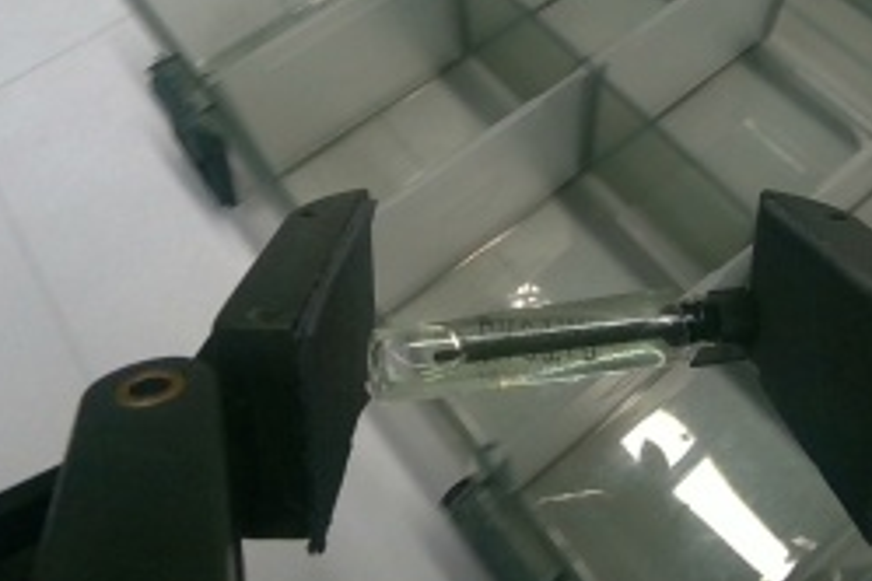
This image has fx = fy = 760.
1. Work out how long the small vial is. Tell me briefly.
The maximum extent of the small vial is roughly 0.038 metres.
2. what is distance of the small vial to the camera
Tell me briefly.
The distance between the lens and the small vial is 0.087 metres.
